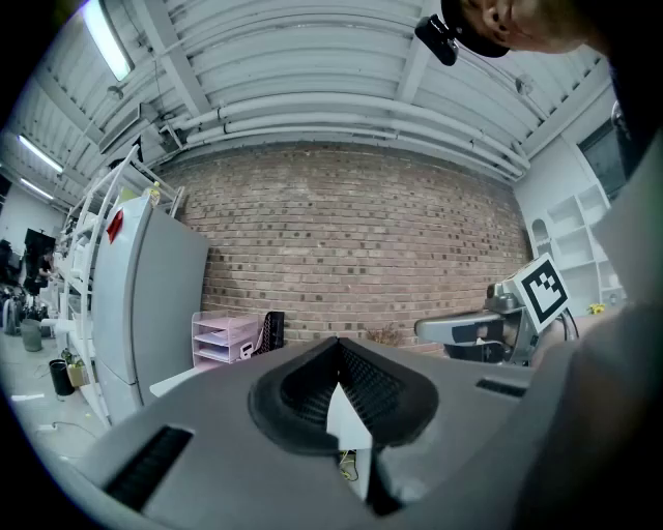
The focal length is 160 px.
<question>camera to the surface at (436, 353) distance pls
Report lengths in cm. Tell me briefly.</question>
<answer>From the viewpoint of this photo, the surface at (436, 353) is 88.7 cm away.</answer>
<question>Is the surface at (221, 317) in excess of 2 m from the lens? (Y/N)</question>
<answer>N</answer>
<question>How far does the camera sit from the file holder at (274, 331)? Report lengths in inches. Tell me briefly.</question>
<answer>From where the picture was taken, the file holder at (274, 331) is about 33.7 in away.</answer>
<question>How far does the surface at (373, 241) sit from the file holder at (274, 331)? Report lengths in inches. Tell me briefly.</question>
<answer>The distance from the file holder at (274, 331) to the surface at (373, 241) is 33.9 in.</answer>
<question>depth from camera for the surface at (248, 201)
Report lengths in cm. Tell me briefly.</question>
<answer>The surface at (248, 201) sits 107.9 cm from the camera.</answer>
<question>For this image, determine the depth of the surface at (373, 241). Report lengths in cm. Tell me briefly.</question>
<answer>In camera coordinates, the surface at (373, 241) has a depth of 104.5 cm.</answer>
